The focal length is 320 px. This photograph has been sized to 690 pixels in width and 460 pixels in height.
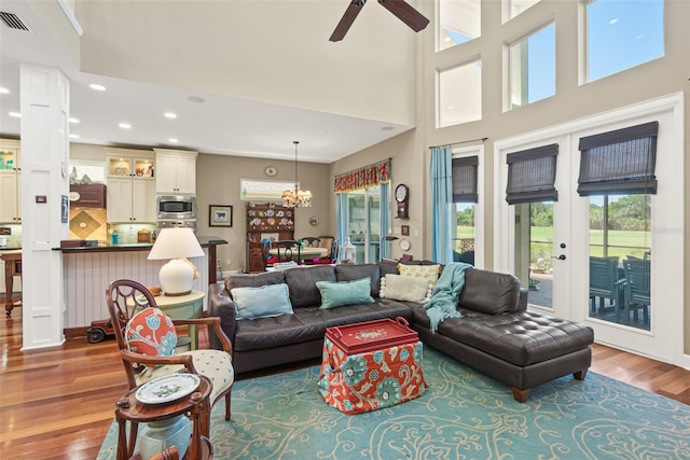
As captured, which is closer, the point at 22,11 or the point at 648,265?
the point at 22,11

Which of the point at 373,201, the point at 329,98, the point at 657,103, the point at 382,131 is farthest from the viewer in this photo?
the point at 373,201

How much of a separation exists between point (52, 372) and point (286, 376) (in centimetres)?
205

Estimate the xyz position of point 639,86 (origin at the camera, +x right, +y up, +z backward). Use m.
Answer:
(2.84, 1.38, -3.08)

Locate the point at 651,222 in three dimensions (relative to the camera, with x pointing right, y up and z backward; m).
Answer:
(2.98, 0.07, -3.11)

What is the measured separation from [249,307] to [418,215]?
3482 mm

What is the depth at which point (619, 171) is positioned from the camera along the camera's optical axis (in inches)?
128

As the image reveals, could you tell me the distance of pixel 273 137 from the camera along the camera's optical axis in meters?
6.14

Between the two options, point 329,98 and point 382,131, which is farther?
point 382,131

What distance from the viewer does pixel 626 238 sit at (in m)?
3.32

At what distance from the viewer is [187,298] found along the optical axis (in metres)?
2.74

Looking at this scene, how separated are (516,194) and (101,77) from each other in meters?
5.21

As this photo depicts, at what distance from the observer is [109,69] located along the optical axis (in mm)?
3574

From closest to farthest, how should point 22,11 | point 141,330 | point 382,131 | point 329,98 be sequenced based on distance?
point 141,330
point 22,11
point 329,98
point 382,131

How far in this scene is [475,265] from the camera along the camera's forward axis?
15.8 feet

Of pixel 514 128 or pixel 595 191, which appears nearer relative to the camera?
pixel 595 191

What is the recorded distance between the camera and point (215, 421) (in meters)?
2.10

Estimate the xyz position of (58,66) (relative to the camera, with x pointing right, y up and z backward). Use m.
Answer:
(-2.97, 1.70, -3.32)

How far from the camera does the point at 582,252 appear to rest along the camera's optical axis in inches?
144

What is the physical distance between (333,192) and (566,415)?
7031 millimetres

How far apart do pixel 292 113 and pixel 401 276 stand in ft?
9.45

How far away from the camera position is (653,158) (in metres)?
3.03

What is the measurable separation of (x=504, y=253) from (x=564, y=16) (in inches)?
115
